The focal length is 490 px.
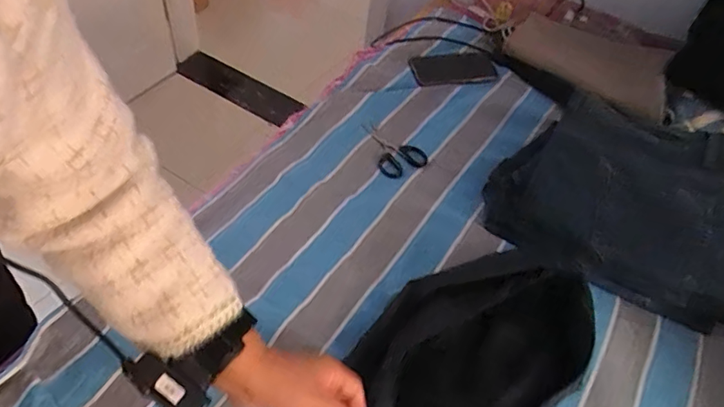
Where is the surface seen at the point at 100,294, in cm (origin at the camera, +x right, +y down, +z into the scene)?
(-21.6, 7.5, 40.5)

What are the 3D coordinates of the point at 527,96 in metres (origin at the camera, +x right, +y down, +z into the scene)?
(0.304, -0.197, 0.904)

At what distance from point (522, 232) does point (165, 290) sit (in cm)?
45.5

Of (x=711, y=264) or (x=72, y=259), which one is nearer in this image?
(x=72, y=259)

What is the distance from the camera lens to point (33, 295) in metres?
0.656

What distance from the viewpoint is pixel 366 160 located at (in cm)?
75.7

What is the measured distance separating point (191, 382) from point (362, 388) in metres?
0.171

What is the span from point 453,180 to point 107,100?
50.9cm

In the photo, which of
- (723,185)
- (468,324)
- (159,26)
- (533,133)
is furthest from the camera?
(159,26)

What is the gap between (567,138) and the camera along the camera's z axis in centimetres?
71.0

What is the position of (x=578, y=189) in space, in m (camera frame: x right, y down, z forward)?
(0.292, -0.020, 0.664)

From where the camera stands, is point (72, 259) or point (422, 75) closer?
point (72, 259)

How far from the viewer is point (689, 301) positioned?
0.605 meters

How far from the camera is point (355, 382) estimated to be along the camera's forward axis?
1.615ft

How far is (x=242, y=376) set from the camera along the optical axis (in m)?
0.418

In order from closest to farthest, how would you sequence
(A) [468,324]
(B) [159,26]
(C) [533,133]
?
(A) [468,324] → (C) [533,133] → (B) [159,26]

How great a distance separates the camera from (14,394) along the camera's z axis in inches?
19.33

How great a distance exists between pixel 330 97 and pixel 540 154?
0.360 metres

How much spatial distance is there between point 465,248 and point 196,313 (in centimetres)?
36.9

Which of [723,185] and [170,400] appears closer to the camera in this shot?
[170,400]

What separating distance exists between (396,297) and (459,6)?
0.762 m

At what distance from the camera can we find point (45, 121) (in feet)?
1.019

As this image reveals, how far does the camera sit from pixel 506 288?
59.6 cm
